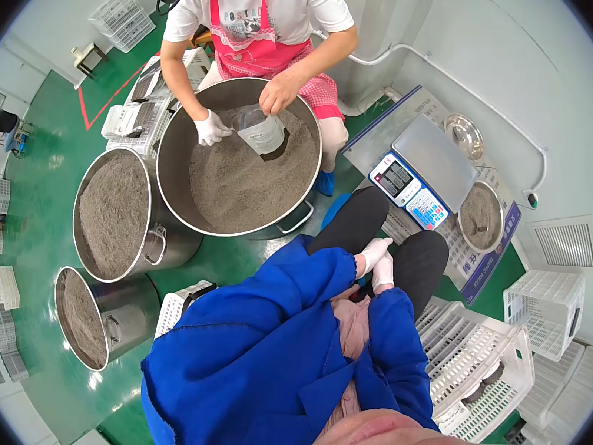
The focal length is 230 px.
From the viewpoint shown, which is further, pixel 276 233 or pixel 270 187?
pixel 276 233

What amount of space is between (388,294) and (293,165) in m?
0.512

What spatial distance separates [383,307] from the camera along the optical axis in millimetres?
452

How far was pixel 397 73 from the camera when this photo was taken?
0.932 metres

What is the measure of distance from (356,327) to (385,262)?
0.187 m

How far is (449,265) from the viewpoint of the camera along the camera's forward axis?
0.692 m

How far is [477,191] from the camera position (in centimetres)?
64.1

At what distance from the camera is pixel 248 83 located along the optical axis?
1.969 ft

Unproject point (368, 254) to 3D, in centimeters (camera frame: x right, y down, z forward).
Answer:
(17.5, 7.7, 53.0)

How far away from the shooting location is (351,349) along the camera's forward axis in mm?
382

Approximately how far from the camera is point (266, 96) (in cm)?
44.9

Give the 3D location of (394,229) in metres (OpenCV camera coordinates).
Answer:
(0.439, 0.030, 0.951)

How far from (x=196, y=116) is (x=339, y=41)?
45.7 centimetres

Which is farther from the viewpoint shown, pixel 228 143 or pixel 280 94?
pixel 228 143

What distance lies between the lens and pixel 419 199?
0.650 m

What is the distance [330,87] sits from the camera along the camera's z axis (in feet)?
2.191

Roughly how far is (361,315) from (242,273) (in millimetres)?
755

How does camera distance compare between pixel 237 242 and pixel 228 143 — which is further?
pixel 237 242

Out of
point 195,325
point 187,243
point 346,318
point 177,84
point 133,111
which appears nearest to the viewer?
point 195,325

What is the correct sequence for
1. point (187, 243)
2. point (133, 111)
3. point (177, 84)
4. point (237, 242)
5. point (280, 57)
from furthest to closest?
point (237, 242) → point (187, 243) → point (133, 111) → point (280, 57) → point (177, 84)

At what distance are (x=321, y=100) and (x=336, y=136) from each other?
0.410 feet

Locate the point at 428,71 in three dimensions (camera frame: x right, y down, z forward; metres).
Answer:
(0.638, -0.737, 0.781)

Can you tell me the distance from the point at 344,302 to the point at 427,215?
1.369 feet
